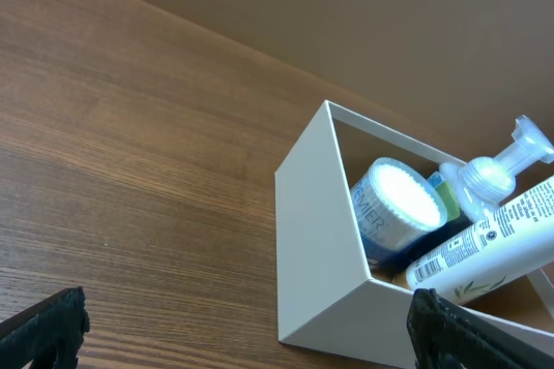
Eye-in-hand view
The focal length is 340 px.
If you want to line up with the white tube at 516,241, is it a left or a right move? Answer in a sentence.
Relative to my fingers, the white tube at 516,241 is on my right.

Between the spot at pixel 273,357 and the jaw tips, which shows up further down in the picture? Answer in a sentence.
The spot at pixel 273,357 is further down in the picture.

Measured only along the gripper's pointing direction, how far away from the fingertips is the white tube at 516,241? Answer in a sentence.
The gripper's remaining advance to be level with the white tube at 516,241 is 0.121m.

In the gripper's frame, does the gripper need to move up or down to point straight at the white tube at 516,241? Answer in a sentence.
In the gripper's frame, the vertical direction toward the white tube at 516,241 is down.

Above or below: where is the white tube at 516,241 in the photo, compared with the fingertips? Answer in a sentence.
In the photo, the white tube at 516,241 is above the fingertips.

